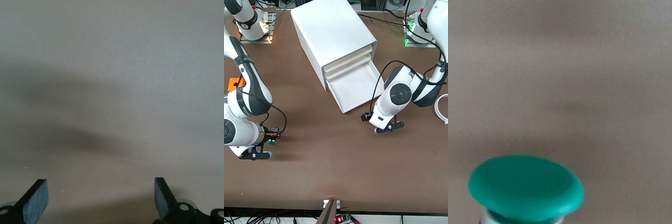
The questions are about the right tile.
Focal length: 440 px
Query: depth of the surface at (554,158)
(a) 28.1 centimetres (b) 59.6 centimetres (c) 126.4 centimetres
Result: (a)
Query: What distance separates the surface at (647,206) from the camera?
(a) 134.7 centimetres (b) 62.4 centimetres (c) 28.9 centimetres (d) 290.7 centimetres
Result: (c)
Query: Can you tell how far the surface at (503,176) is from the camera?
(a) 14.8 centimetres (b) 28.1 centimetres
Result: (a)
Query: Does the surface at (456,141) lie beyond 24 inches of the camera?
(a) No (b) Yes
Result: (a)
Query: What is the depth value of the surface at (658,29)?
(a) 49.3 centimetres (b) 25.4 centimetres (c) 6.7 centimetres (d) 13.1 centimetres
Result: (b)
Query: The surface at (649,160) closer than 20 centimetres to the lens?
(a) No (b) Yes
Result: (a)
